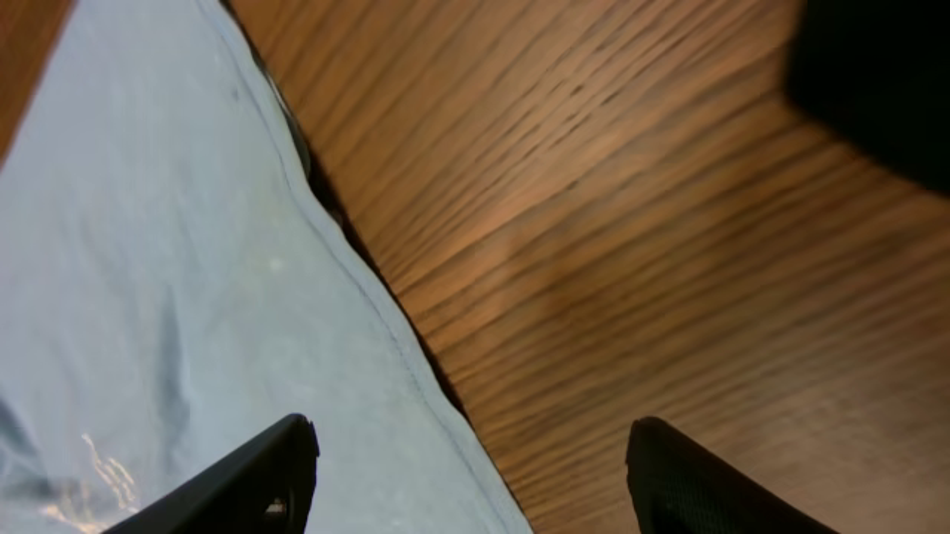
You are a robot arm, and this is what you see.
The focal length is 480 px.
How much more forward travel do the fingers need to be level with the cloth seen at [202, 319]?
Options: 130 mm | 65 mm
130 mm
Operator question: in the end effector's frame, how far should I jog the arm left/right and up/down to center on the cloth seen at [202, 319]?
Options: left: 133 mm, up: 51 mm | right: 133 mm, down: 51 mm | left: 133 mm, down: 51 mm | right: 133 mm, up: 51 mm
left: 133 mm, down: 51 mm
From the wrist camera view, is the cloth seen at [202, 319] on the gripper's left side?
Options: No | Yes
Yes
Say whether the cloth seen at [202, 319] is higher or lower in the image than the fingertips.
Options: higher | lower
higher
